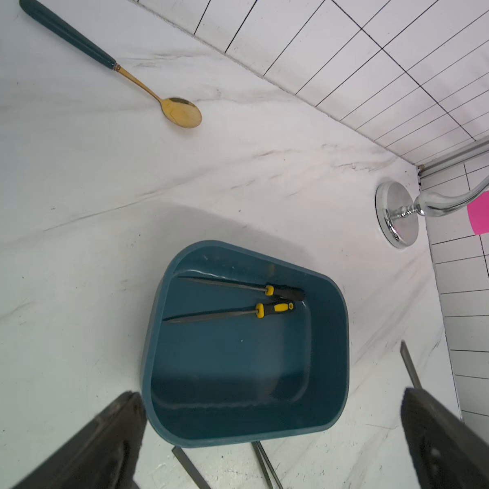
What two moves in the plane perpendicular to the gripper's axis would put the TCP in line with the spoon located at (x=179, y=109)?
left: 4.2 inches, up: 3.0 inches

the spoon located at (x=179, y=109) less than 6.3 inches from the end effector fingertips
nope

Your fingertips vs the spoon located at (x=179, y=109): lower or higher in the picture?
lower

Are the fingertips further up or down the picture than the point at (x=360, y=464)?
up

